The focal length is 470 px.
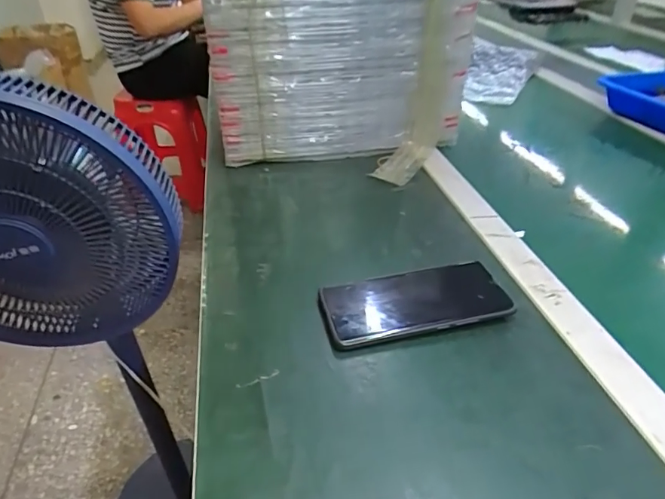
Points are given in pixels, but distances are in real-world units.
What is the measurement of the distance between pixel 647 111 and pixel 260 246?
66.3 cm

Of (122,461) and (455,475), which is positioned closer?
(455,475)

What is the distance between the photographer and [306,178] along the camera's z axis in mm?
644

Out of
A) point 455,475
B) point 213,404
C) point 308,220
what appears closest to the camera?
point 455,475

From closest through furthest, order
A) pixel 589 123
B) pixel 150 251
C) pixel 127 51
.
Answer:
pixel 150 251 < pixel 589 123 < pixel 127 51

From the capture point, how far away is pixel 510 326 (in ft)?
1.321

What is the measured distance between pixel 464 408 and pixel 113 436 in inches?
40.36

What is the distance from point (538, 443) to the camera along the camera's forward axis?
316mm

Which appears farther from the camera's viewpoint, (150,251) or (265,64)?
(265,64)

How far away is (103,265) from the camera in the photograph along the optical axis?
0.502 metres

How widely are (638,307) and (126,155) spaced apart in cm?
50.7

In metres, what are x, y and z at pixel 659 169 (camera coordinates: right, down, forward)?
(0.454, -0.110, 0.654)

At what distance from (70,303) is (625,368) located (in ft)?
1.796

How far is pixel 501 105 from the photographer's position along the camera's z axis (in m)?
0.849

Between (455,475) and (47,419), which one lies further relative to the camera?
(47,419)

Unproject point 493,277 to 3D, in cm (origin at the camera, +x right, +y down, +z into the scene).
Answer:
(14.9, 2.6, 43.6)

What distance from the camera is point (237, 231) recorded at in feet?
1.714

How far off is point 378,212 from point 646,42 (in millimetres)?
1431

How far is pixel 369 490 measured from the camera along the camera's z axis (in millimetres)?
294

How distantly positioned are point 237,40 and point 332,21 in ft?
0.381

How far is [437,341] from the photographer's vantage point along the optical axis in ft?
1.288

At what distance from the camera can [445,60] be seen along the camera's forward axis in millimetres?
607

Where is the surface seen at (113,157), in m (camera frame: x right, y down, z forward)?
(-0.198, -0.083, 0.426)
